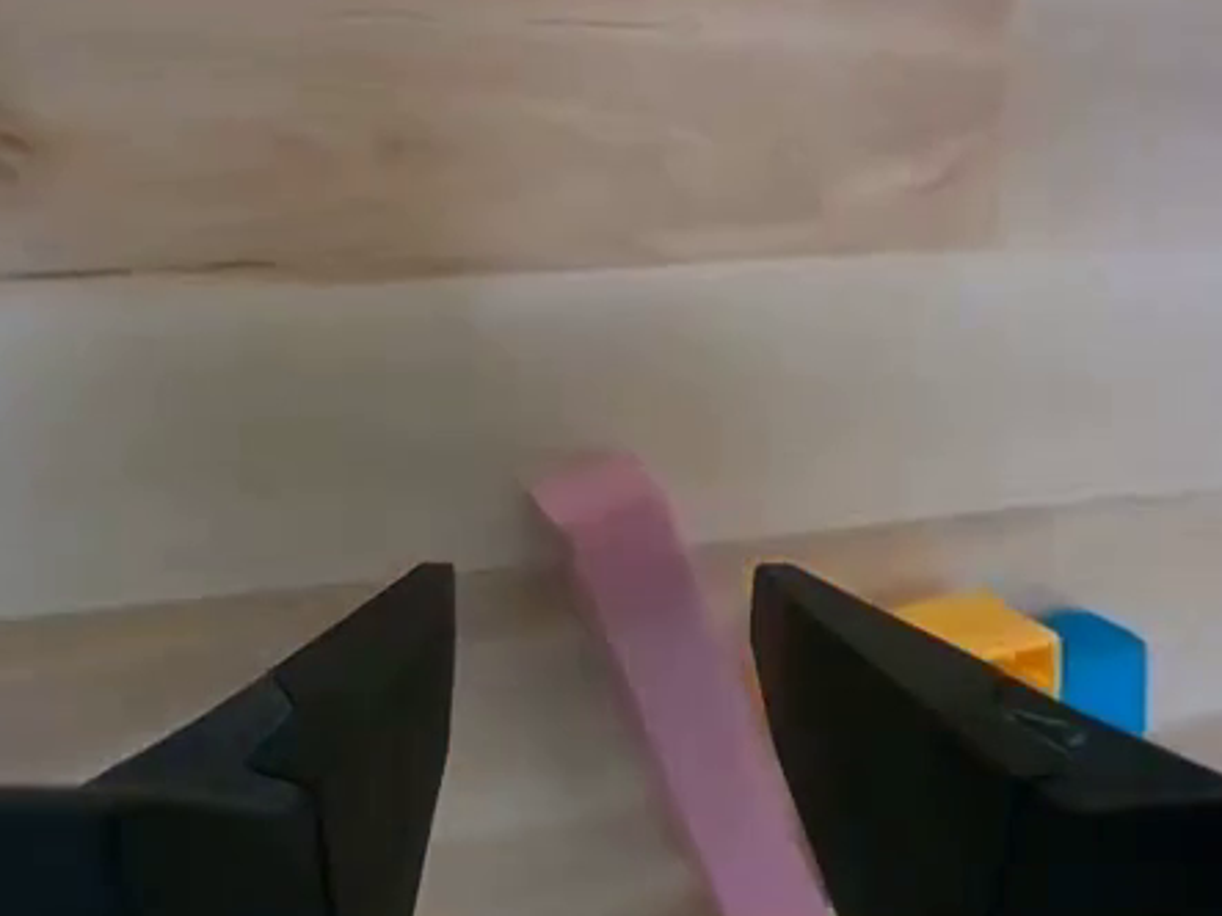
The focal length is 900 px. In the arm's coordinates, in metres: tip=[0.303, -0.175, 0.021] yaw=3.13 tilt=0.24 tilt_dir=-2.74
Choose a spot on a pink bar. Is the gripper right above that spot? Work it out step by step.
Pink bar: pixel (663, 660)
Where the gripper would land: (560, 531)
Gap right in the picture: about 0.016 m
Gap up in the picture: about -0.022 m
Picture right, in the arm's axes = (cos(yaw), sin(yaw)) = (cos(3.13), sin(3.13)) = (-1.000, 0.012)
Picture up, in the arm's axes = (-sin(yaw), cos(yaw)) = (-0.012, -1.000)
Move = gap right * picture right + gap up * picture up = 0.016 * (-1.000, 0.012) + (-0.022) * (-0.012, -1.000) = (-0.016, 0.022) m
Goal = tip + move = (0.303, -0.175) + (-0.016, 0.022) = (0.287, -0.153) m
Length of the move = sqrt((-0.016)^2 + 0.022^2) = 0.027 m
Lined up (within 0.02 m)? 0.027 >= 0.02, so no
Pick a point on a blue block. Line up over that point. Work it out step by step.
Blue block: pixel (1099, 660)
Where the gripper would land: (560, 531)
Gap right in the picture: about 0.089 m
Gap up in the picture: about -0.027 m
Picture right, in the arm's axes = (cos(yaw), sin(yaw)) = (cos(3.13), sin(3.13)) = (-1.000, 0.012)
Picture up, in the arm's axes = (-sin(yaw), cos(yaw)) = (-0.012, -1.000)
Move = gap right * picture right + gap up * picture up = 0.089 * (-1.000, 0.012) + (-0.027) * (-0.012, -1.000) = (-0.089, 0.028) m
Goal = tip + move = (0.303, -0.175) + (-0.089, 0.028) = (0.214, -0.147) m
Length of the move = sqrt((-0.089)^2 + 0.028^2) = 0.093 m
Already lined up (within 0.02 m)? 0.093 >= 0.02, so no
